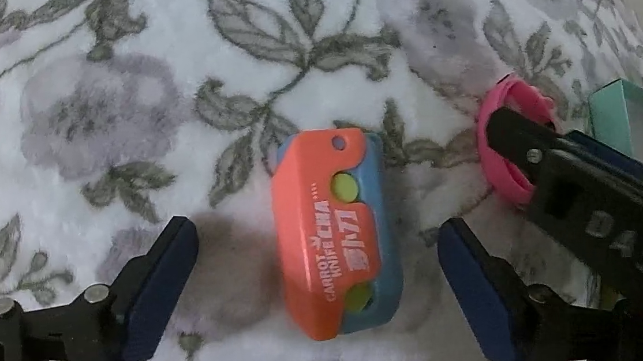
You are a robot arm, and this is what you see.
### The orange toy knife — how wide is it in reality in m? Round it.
0.04

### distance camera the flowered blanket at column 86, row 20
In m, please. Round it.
0.13

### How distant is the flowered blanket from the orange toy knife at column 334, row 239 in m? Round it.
0.14

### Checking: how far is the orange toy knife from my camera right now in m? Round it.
0.11

